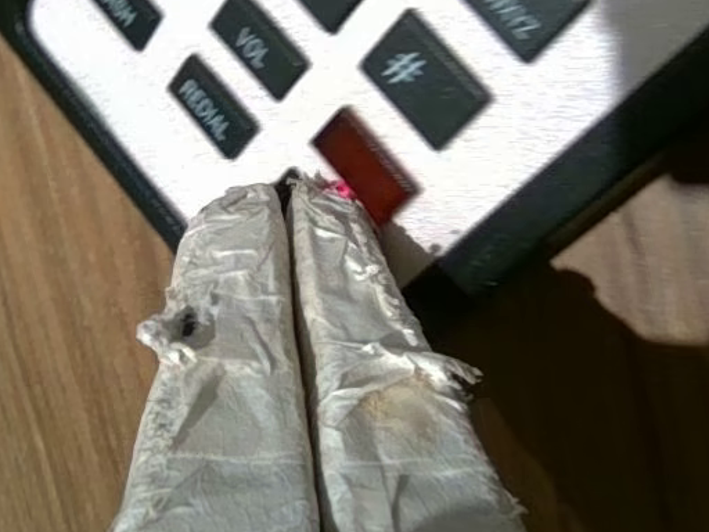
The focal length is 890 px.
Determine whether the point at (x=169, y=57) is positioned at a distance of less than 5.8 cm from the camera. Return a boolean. false
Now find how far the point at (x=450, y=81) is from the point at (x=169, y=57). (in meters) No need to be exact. about 0.04 m
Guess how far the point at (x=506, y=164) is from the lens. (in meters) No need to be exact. about 0.11 m
